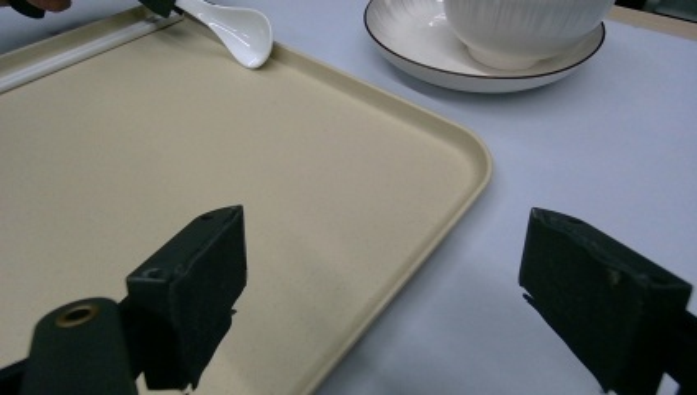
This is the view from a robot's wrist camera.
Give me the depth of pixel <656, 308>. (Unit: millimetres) approx. 62 mm
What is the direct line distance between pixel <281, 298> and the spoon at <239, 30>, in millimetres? approx. 238 mm
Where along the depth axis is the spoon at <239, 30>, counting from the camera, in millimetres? approx. 299 mm
